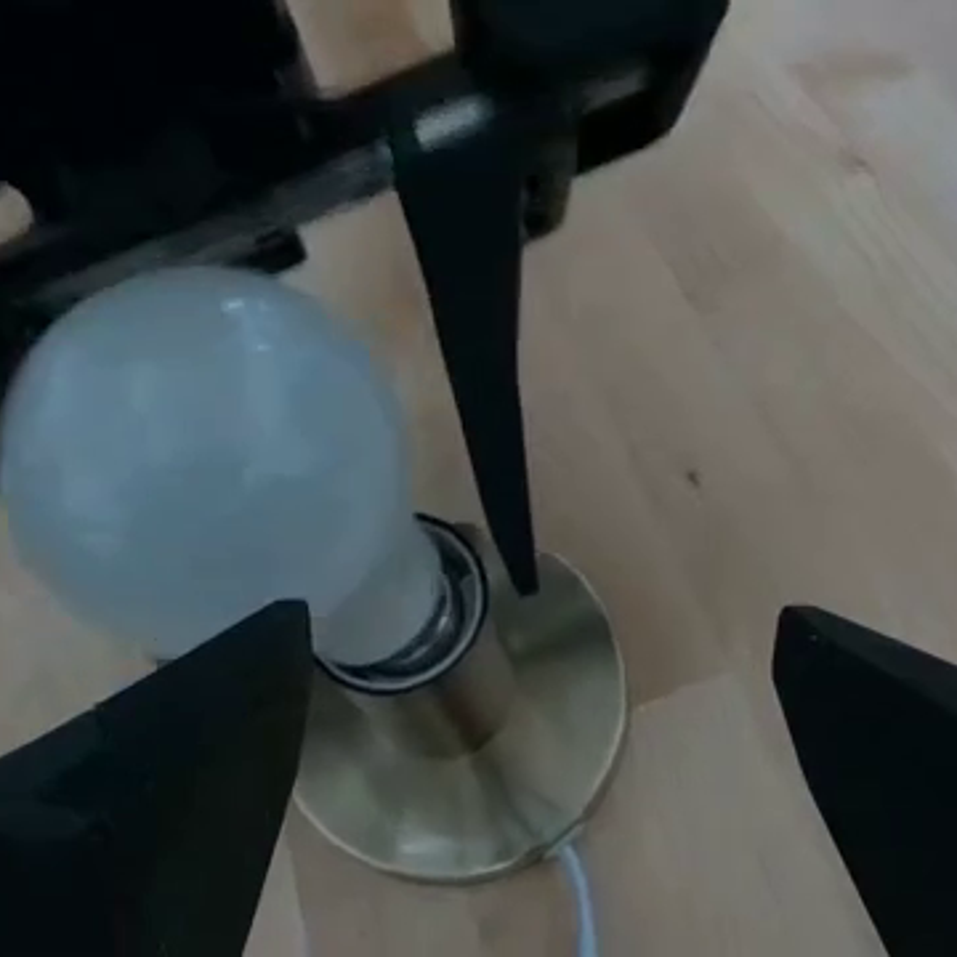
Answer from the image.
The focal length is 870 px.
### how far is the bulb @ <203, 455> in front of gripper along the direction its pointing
0.8 cm

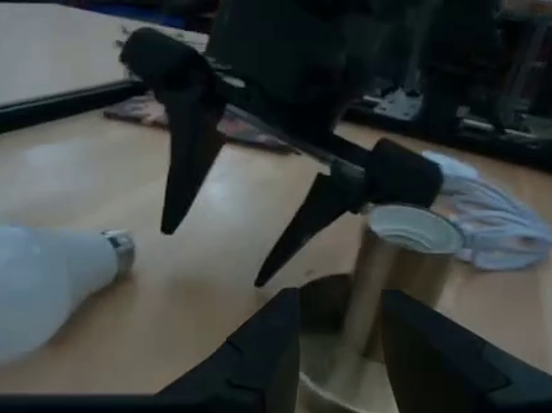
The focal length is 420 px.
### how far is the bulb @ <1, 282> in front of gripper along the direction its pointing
4.3 cm

